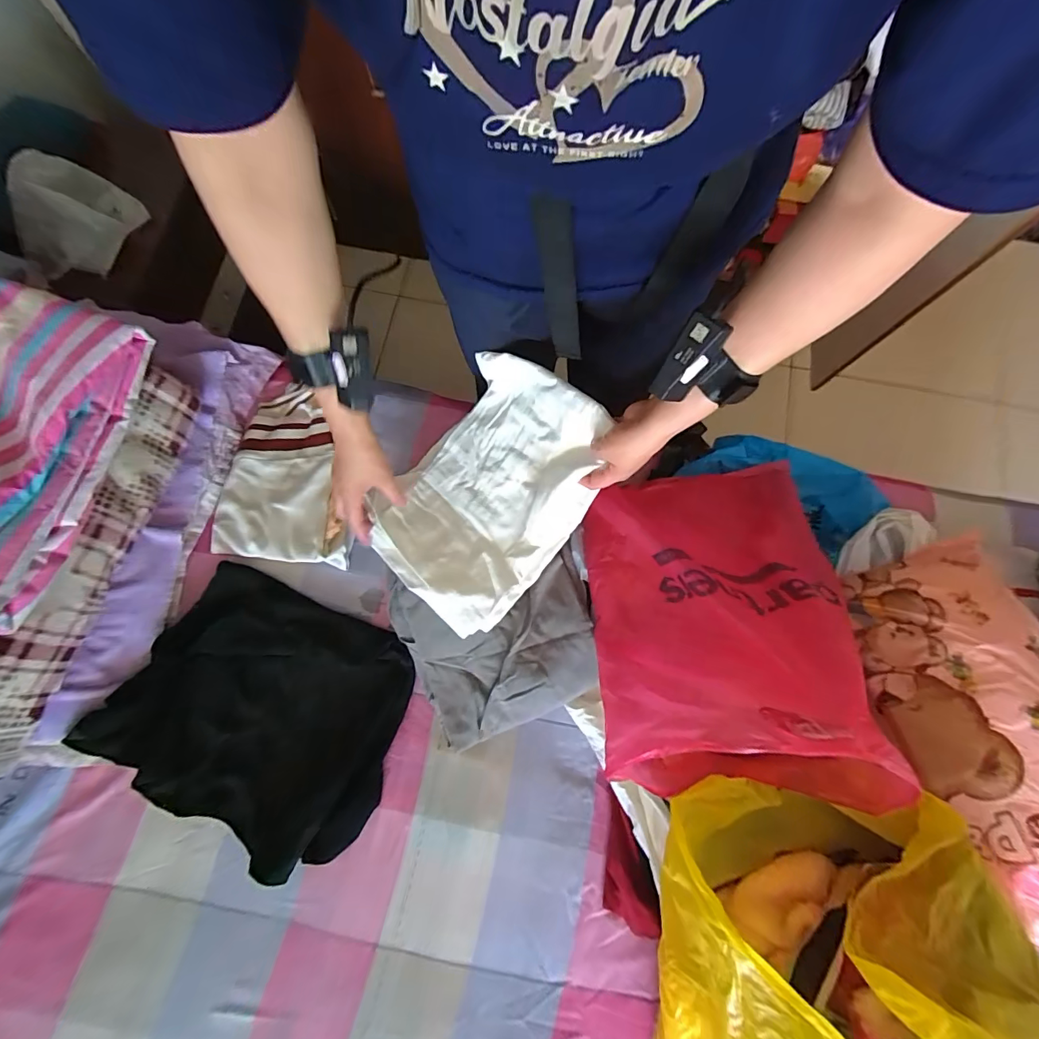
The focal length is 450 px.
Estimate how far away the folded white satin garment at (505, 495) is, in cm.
59.3
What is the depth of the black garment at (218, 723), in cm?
64.1
